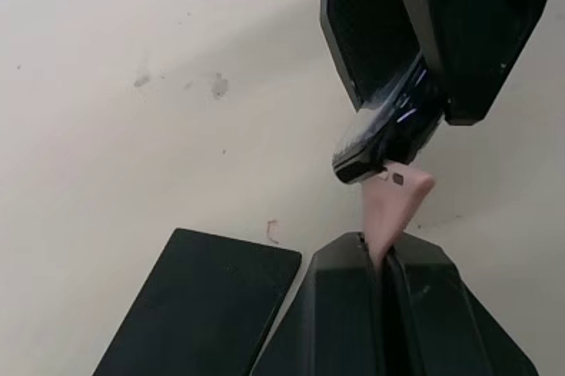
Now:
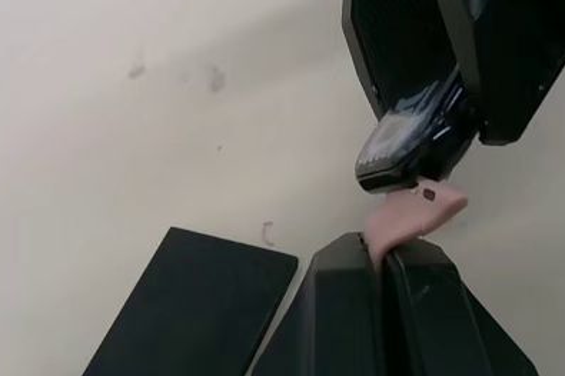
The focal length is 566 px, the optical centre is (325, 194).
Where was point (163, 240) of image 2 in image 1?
[169, 241]
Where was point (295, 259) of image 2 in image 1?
[298, 255]
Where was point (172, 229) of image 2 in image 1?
[177, 230]
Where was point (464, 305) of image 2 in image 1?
on the gripper
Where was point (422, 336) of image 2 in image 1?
on the gripper
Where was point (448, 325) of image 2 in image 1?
on the gripper
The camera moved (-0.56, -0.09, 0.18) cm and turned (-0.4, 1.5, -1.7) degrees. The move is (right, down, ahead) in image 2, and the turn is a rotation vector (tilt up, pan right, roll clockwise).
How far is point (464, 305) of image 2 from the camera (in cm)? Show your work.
Same point in image 1: it moves with the camera, so can't triangulate
Estimated depth ≈ 7.1 cm
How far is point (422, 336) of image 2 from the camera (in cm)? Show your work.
Same point in image 1: it moves with the camera, so can't triangulate
Estimated depth ≈ 6.6 cm
